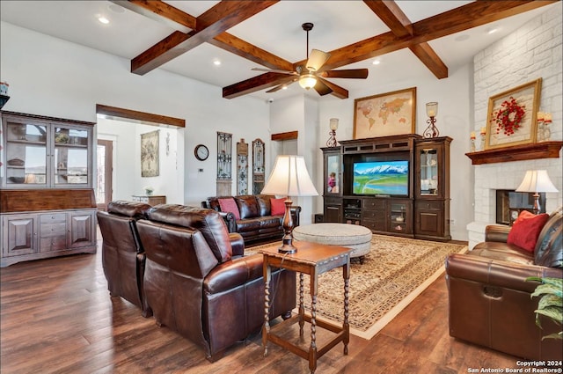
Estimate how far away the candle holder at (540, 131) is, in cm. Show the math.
Edge pixels: (540, 121), (540, 141)
Actual size ≈ 26.3 cm
Size in the image = 141 - 121 = 20 px
Focal length ≈ 290 px
Depth = focal length * actual size / size in the image = 290 * 26.3 / 20 = 381.4 cm
